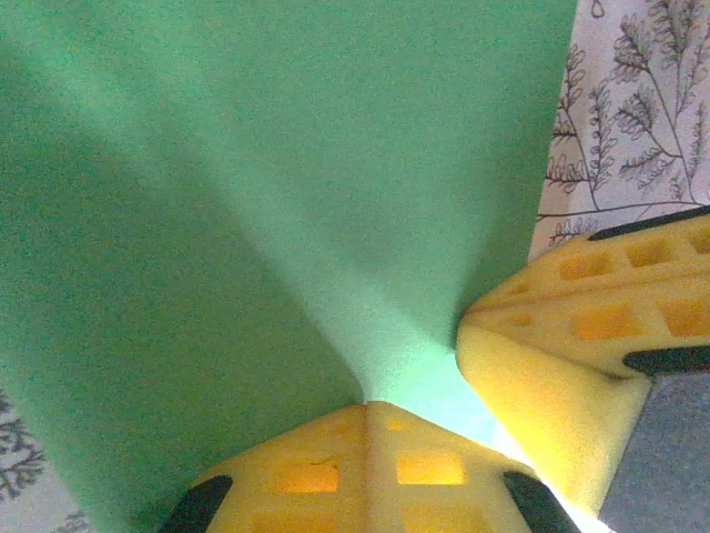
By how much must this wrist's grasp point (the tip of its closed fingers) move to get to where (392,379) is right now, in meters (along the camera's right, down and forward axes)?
(0.005, -0.010, -0.001)

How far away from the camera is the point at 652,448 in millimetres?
66

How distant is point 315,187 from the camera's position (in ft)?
0.21

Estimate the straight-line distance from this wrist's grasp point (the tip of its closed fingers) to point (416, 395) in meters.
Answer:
0.01

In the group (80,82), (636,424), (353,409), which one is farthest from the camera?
(353,409)

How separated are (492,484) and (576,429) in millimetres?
22

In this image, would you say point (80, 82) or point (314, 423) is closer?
point (80, 82)

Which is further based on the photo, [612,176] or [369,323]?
[612,176]

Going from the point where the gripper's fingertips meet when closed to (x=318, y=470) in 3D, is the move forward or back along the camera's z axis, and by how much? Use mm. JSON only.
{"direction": "back", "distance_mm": 24}

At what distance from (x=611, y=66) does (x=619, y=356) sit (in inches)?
2.30

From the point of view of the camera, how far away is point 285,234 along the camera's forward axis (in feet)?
0.21

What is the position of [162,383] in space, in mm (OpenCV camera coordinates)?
(-29, 17, 64)

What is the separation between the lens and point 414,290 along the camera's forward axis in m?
0.08

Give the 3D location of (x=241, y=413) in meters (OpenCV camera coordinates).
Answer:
(-0.020, 0.025, 0.075)

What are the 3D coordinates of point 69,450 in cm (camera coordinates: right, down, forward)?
(-4.1, 2.6, 6.1)

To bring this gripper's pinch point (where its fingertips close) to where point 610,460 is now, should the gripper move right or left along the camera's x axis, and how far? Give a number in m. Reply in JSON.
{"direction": "right", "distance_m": 0.039}

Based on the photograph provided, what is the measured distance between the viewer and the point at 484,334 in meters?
0.09

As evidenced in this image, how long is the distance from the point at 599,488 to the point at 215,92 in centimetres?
8.6

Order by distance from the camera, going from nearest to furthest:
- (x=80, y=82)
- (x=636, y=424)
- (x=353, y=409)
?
(x=80, y=82) → (x=636, y=424) → (x=353, y=409)

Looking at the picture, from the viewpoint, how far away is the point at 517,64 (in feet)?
0.24

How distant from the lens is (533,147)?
84mm

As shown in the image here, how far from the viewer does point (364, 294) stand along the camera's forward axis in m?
0.08

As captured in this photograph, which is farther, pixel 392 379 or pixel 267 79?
pixel 392 379

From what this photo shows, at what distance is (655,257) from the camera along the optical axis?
0.09 m

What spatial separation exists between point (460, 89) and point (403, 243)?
0.089 feet

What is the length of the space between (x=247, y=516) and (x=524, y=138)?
0.254ft
